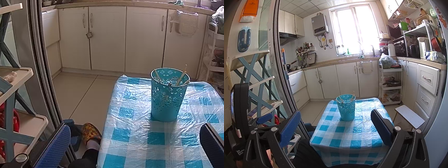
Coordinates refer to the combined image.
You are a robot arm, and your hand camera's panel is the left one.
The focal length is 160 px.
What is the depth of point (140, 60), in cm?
159.2
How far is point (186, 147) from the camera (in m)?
0.451
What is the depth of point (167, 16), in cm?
134.8
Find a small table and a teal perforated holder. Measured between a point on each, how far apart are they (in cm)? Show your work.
Small table: at (135, 157), depth ≈ 41.7 cm
Teal perforated holder: at (169, 94), depth ≈ 49.0 cm
Gap across the image ≈ 20.7 cm
Depth gap = 49.0 − 41.7 = 7.3 cm
Straight-line distance = √(gap across the image² + depth gap²) = √(20.7² + 7.3²) = 21.9 cm
